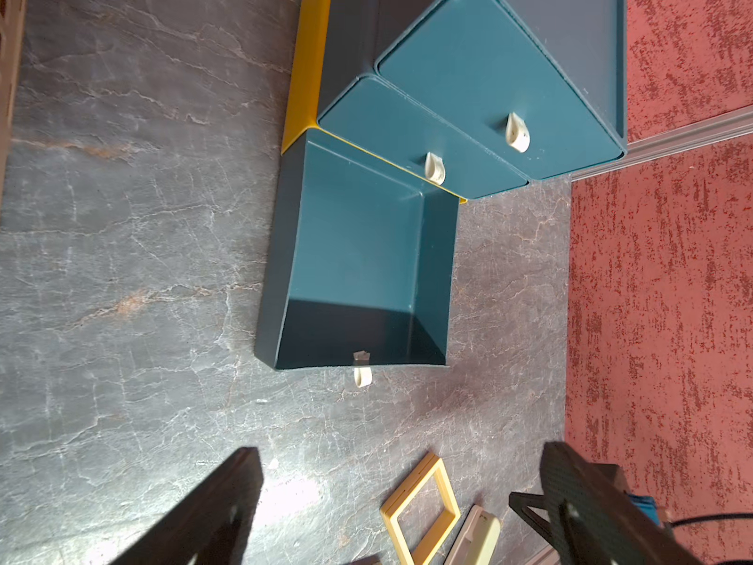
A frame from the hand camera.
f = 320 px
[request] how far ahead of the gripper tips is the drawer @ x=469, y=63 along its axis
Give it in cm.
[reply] around 13.5 cm
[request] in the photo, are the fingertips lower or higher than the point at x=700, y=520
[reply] higher
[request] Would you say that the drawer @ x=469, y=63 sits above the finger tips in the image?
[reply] yes
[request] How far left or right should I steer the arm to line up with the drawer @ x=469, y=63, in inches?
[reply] 1.4 in to the right
